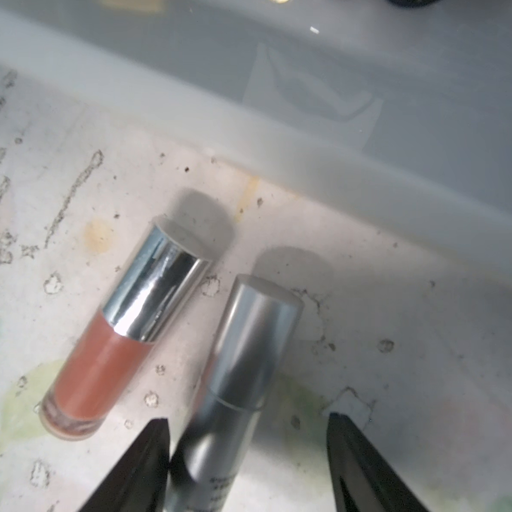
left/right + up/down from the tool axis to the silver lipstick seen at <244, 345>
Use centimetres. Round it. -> 0 cm right, then 3 cm up
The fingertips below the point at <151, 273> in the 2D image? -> yes
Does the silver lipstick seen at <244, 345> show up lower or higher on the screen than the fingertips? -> higher
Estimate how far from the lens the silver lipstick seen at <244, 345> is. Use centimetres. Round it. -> 8 cm
